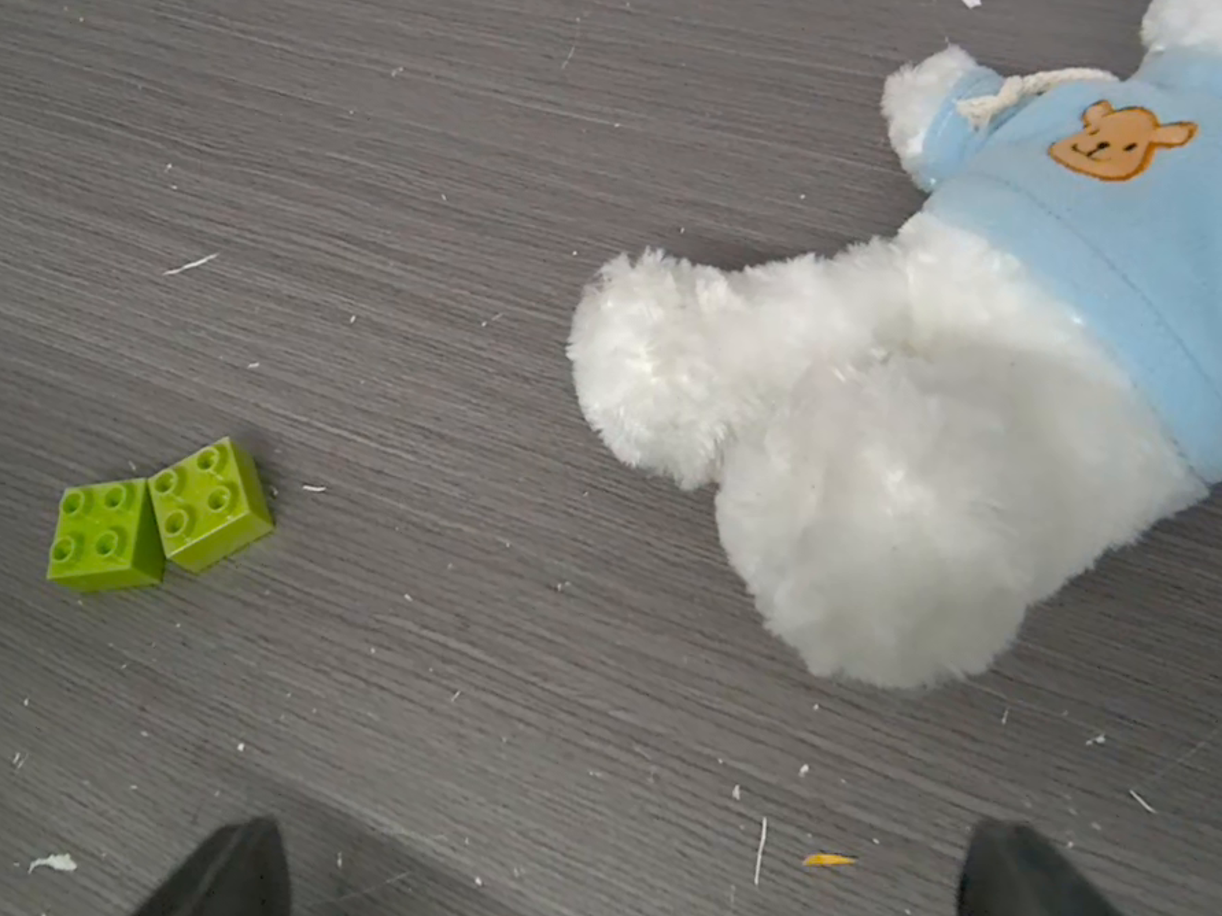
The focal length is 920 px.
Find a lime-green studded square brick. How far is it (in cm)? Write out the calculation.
Pixel: (209, 497)
Endpoints: (182, 460), (232, 551)
Size in the image = sqrt((232 - 182)**2 + (551 - 460)**2) = 104 px
True size ~ 3.6 cm
Depth = focal length * true size / size in the image = 920 * 3.6 / 104 = 31.8 cm
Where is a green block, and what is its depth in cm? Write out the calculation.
Pixel: (107, 554)
Endpoints: (52, 543), (157, 530)
Size in the image = sqrt((157 - 52)**2 + (543 - 530)**2) = 106 px
True size ~ 3.6 cm
Depth = focal length * true size / size in the image = 920 * 3.6 / 106 = 31.2 cm
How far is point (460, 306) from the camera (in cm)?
37.4
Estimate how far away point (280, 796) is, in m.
0.299
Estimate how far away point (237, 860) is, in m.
0.087
